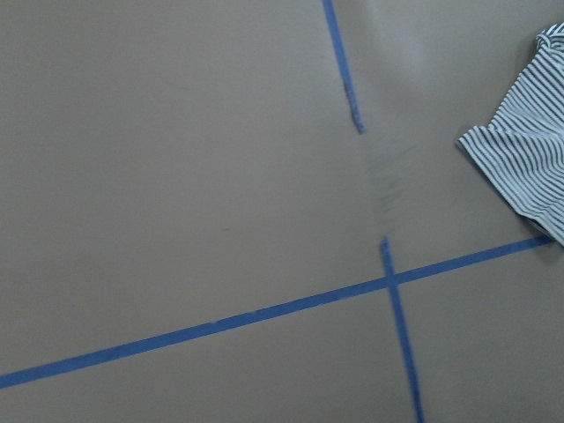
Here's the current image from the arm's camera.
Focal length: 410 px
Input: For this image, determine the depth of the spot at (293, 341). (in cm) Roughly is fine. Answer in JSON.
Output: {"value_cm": 37}
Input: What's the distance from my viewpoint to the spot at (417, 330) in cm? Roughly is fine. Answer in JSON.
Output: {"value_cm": 39}
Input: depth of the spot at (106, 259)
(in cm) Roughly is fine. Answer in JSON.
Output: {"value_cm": 34}
